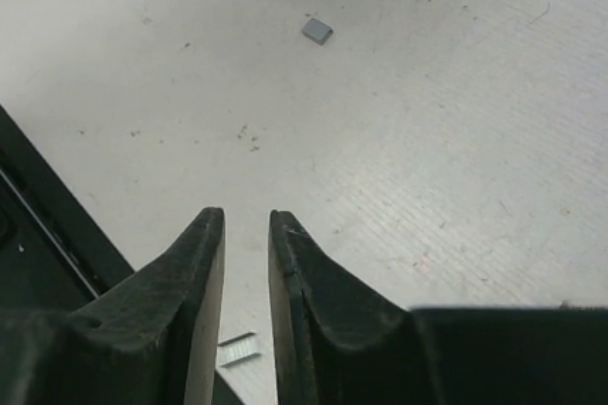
1. Which side would I find the black rail @ column 19, row 196 on relative to my fingers, left or right?
left
2. Along the gripper's pointing direction, how far is the fingertip plane from the black rail @ column 19, row 196?
~6.9 inches
